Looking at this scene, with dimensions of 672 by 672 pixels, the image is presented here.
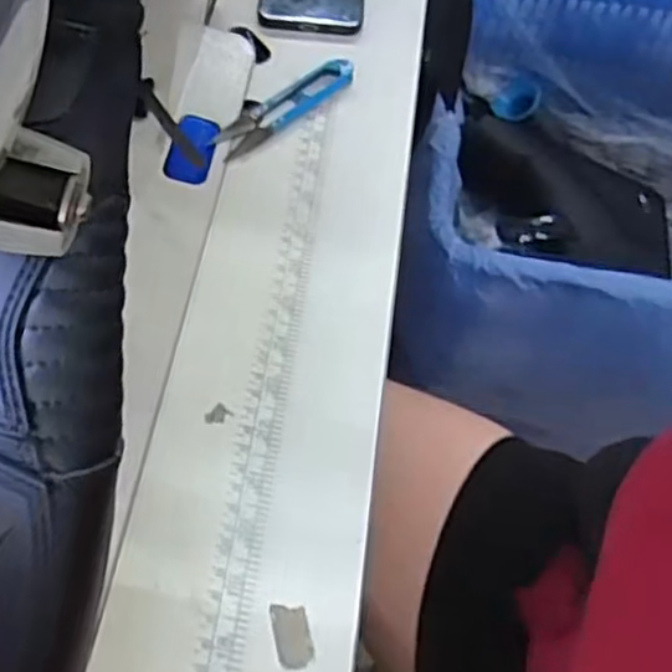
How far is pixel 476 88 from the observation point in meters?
1.12

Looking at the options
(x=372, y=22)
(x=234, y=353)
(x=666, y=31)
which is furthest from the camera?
(x=666, y=31)

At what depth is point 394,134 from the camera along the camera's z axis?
1.878 ft

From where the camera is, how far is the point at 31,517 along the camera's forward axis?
239 mm

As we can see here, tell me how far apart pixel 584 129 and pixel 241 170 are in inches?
30.59

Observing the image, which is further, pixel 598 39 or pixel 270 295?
pixel 598 39

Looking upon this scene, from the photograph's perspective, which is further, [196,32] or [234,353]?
[196,32]

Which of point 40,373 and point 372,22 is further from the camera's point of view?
point 372,22

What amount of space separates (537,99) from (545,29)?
0.09 m

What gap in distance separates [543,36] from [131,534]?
34.20 inches

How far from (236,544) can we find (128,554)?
51mm

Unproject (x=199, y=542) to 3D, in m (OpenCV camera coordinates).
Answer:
(-0.067, 0.096, 0.429)

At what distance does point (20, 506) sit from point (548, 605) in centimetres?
36.9

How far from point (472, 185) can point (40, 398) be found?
88.1cm

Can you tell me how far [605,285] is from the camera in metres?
0.74

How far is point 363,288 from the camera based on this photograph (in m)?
0.51

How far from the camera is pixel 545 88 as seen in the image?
1.12m

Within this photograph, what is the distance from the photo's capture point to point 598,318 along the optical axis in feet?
2.49

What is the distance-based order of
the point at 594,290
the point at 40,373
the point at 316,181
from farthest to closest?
the point at 594,290 → the point at 316,181 → the point at 40,373

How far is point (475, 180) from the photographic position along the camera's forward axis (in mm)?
1051

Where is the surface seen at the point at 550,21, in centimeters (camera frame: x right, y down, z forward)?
(27.1, -39.6, 103.1)

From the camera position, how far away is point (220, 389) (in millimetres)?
466

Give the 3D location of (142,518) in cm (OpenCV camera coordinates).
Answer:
(-9.5, 8.5, 42.7)
